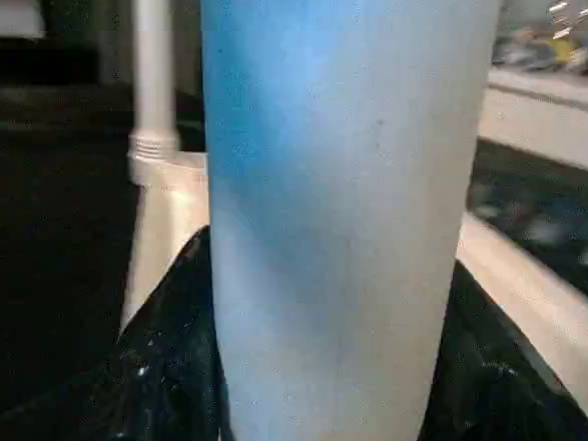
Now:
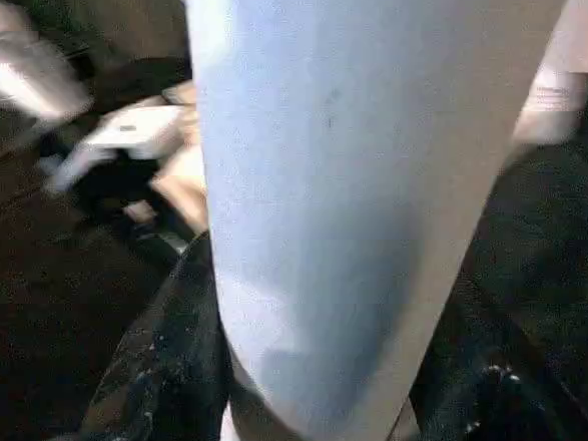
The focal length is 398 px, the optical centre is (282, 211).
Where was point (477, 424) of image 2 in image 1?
on the gripper
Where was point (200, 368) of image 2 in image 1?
on the gripper
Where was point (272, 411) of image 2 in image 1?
out of view
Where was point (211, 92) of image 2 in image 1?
moved
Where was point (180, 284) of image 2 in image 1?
on the gripper
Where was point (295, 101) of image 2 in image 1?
moved
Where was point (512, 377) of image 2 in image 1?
on the gripper
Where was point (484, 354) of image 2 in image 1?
on the gripper
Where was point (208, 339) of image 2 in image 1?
on the gripper
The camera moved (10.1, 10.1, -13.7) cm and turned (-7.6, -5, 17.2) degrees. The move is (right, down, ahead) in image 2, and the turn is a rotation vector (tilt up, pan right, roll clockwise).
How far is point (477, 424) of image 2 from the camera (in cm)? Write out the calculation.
Match in image 1: it moves with the camera, so can't triangulate
Depth ≈ 6.4 cm
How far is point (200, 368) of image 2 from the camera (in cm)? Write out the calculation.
Match in image 1: it moves with the camera, so can't triangulate
Depth ≈ 6.6 cm
